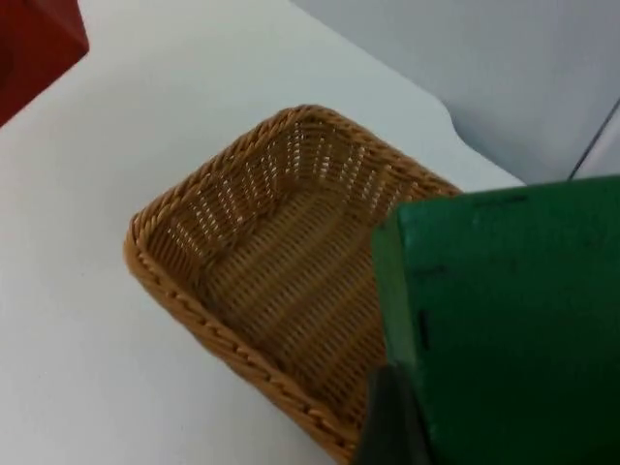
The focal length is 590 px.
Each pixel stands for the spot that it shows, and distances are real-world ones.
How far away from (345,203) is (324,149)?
0.147 ft

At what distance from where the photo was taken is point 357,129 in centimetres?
43.1

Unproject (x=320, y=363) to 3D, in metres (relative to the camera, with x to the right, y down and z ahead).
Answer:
(0.007, 0.074, 0.382)

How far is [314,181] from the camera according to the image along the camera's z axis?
46.2cm

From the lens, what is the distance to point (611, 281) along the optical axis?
9.3 centimetres

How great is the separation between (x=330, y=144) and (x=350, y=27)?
203mm

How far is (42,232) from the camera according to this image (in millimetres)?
437

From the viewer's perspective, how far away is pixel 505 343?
0.304 feet

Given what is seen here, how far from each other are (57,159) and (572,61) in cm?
40.6

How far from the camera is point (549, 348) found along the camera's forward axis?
0.304 feet

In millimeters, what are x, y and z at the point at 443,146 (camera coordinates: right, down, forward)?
(119, -91, 523)

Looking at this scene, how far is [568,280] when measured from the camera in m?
0.093

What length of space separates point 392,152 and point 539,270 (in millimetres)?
337

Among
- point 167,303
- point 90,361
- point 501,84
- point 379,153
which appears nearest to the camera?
point 167,303

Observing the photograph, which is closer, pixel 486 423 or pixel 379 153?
pixel 486 423

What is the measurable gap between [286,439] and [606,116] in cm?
33.6

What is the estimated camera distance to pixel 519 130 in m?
0.515

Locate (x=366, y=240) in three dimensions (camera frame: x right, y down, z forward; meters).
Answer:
(0.043, -0.006, 0.442)

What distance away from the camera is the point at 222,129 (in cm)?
51.3

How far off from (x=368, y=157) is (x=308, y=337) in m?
0.138

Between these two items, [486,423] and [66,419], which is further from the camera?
[66,419]

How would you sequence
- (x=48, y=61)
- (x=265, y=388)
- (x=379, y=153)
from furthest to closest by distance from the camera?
(x=379, y=153)
(x=265, y=388)
(x=48, y=61)

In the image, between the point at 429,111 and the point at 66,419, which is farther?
the point at 429,111
